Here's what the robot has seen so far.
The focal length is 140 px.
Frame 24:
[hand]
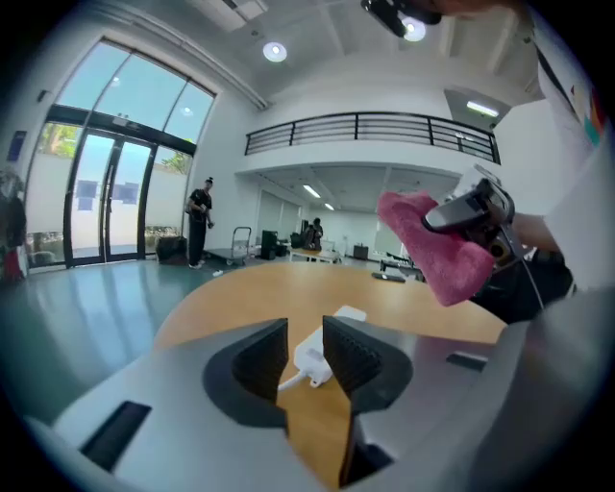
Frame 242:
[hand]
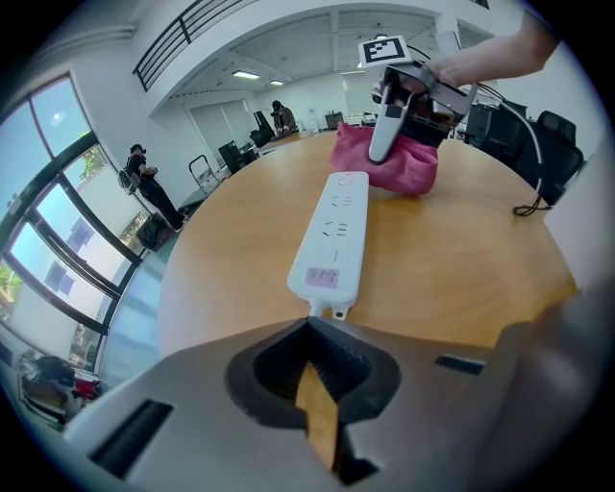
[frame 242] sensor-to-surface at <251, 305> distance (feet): 0.5
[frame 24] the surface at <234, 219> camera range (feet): 12.8
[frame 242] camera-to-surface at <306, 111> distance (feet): 13.5
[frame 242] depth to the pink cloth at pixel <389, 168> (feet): 0.5
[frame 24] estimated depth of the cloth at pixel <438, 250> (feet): 0.3
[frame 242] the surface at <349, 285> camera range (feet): 0.4
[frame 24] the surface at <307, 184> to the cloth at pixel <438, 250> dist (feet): 15.6
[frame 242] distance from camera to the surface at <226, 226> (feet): 0.8
